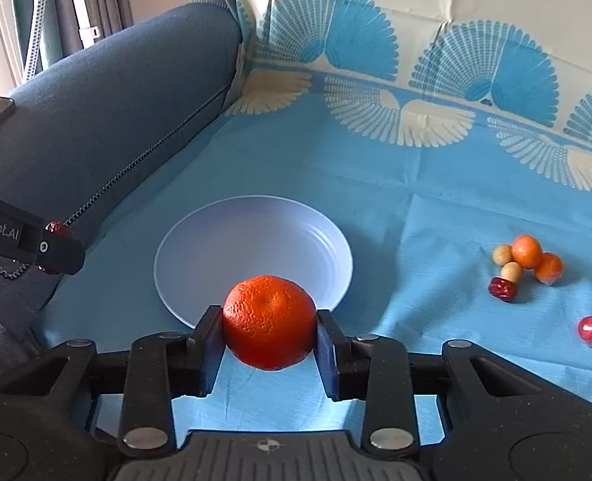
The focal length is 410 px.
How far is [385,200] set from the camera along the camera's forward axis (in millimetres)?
517

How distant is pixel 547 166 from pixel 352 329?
44.4 cm

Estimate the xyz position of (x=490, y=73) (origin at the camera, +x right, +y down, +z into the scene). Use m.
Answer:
(0.335, -0.278, 0.615)

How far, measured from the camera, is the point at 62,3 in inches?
30.14

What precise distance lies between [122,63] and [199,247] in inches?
11.21

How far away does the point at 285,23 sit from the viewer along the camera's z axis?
0.669 meters

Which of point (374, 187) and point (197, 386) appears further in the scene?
point (374, 187)

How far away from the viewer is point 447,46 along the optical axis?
2.024 feet

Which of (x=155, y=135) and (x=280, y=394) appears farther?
(x=155, y=135)

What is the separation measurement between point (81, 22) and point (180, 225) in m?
0.670

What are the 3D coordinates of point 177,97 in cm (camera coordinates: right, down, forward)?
(-17.2, -20.9, 56.9)

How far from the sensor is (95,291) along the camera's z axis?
38.4cm

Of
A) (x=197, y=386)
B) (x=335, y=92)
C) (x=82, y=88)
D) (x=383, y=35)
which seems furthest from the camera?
(x=335, y=92)

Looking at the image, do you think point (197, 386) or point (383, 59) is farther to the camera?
point (383, 59)

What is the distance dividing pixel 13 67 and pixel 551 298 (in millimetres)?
1326

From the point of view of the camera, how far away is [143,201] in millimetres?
489

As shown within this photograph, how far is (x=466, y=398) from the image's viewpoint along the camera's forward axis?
71 millimetres

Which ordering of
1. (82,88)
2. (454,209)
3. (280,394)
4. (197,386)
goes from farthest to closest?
1. (454,209)
2. (82,88)
3. (280,394)
4. (197,386)

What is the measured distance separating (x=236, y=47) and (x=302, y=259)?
18.06 inches

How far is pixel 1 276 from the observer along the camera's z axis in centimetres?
32.0

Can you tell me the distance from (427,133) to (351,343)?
0.594m

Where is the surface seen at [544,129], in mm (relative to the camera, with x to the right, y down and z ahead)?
(444, -190, 627)

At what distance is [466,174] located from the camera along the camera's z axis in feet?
1.807
